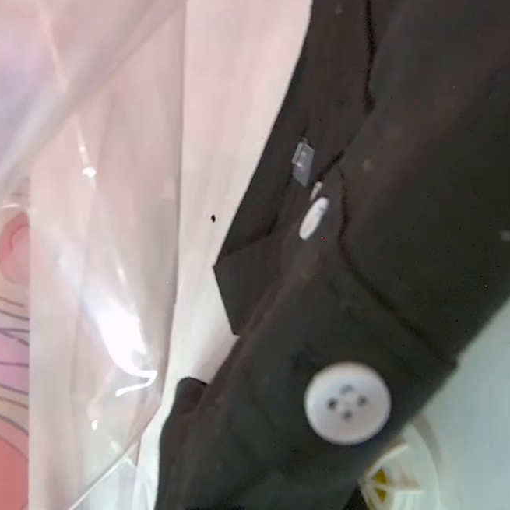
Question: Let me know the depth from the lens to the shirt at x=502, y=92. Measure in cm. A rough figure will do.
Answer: 6 cm

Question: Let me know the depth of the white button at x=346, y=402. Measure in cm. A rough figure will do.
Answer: 7 cm

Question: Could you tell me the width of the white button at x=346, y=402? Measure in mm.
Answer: 12 mm

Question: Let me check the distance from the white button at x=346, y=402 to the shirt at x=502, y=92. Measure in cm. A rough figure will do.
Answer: 4 cm

